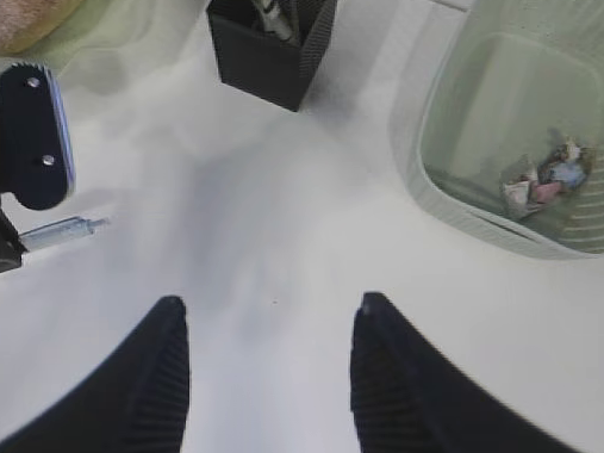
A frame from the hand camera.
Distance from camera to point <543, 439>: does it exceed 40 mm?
Yes.

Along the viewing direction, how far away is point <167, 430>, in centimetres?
~10.0 cm.

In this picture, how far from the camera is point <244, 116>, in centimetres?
~48.2 cm.

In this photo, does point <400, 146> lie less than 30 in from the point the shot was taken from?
Yes.

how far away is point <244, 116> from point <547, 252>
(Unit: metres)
~0.250 m.

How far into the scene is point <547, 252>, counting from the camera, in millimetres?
~393 mm.

